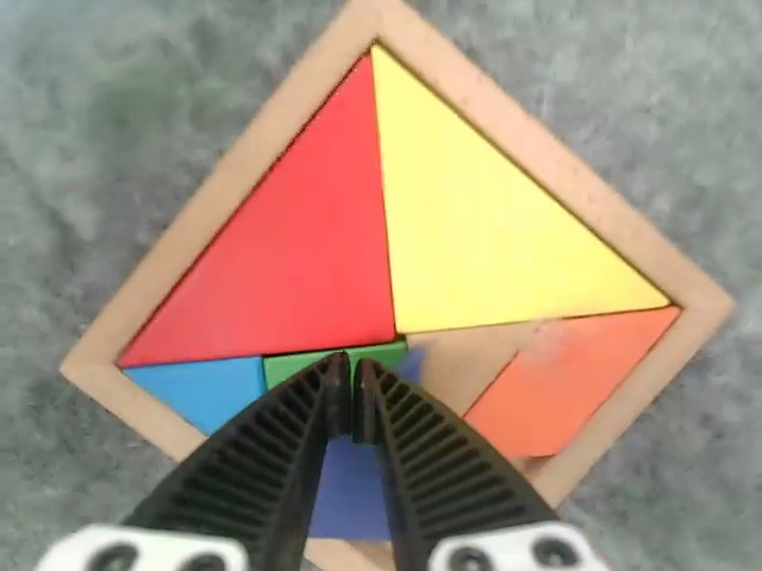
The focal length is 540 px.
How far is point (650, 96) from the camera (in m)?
0.138
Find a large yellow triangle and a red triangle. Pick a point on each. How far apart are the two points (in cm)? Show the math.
Large yellow triangle: at (485, 250), depth: about 13.2 cm
Red triangle: at (292, 278), depth: about 13.1 cm
Gap across the image: about 4.8 cm
Depth gap = 13.2 - 13.1 = 0.1 cm
Distance = sqrt(gap across the image^2 + depth gap^2) = sqrt(4.8^2 + 0.1^2) = 4.8 cm
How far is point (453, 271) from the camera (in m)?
0.133
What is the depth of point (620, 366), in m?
0.137
